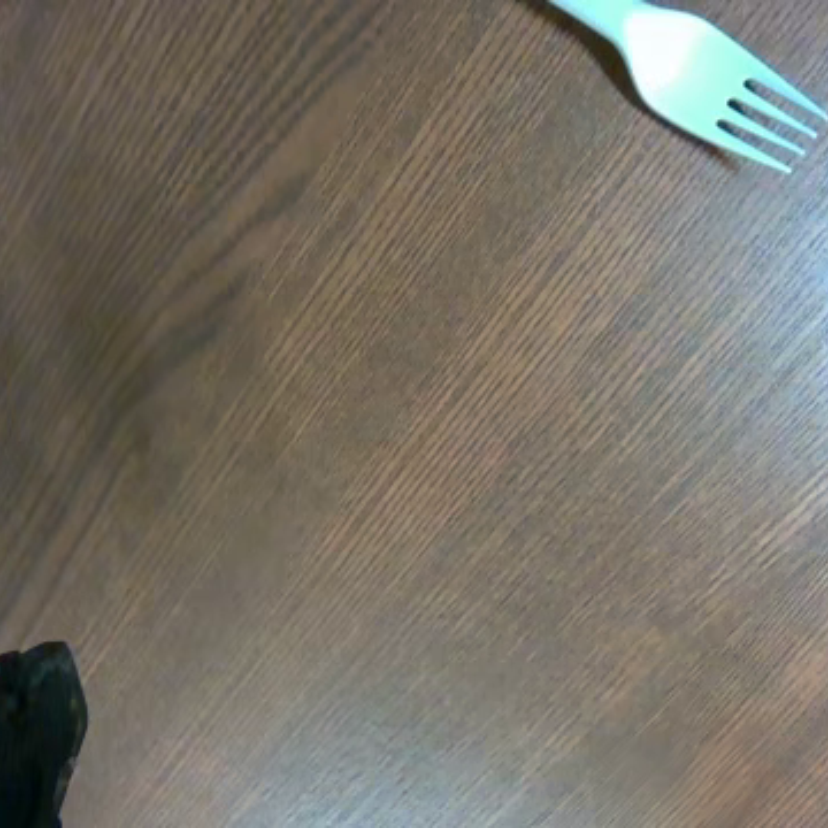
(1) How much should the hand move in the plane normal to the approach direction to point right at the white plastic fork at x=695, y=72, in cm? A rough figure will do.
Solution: The gripper should go 7 cm to the right and 7 cm up.
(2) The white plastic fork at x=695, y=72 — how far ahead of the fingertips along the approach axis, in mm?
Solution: Looks like 152 mm.
